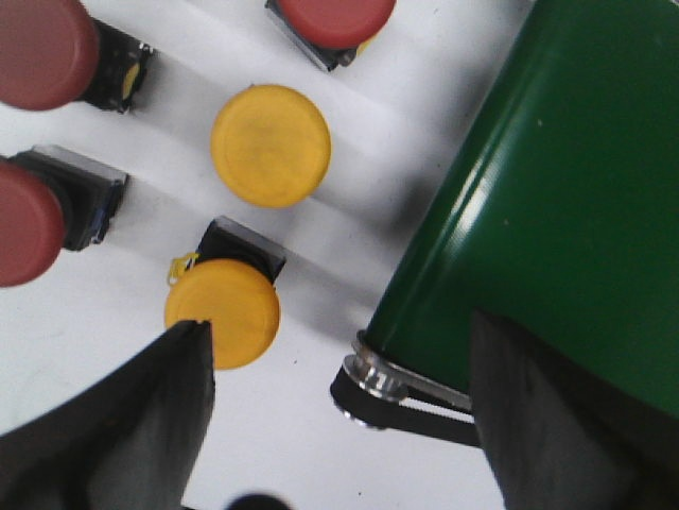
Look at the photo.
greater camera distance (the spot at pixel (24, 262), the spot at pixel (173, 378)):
spot at pixel (24, 262)
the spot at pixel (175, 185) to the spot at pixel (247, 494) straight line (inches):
6
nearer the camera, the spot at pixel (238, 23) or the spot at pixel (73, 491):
spot at pixel (73, 491)
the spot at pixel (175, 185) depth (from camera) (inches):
9
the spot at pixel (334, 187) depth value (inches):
10
